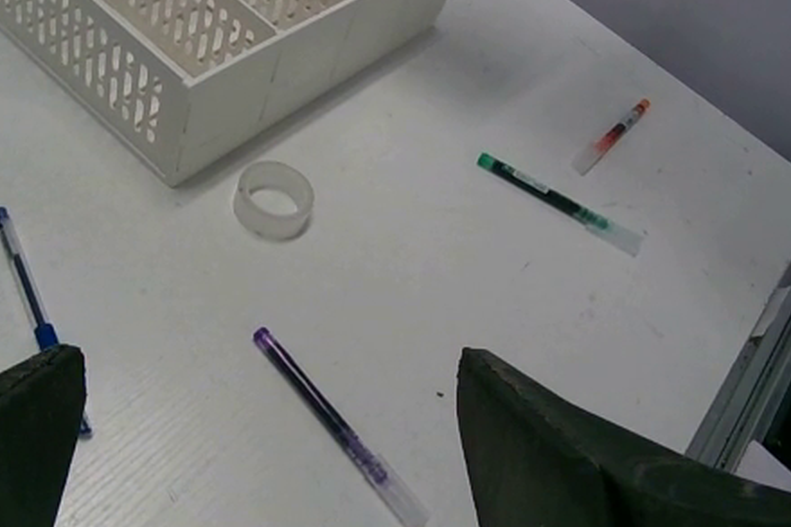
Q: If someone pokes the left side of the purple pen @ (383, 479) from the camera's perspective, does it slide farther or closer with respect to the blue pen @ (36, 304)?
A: Farther.
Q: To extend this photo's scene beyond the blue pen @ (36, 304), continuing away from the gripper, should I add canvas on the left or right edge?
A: Left.
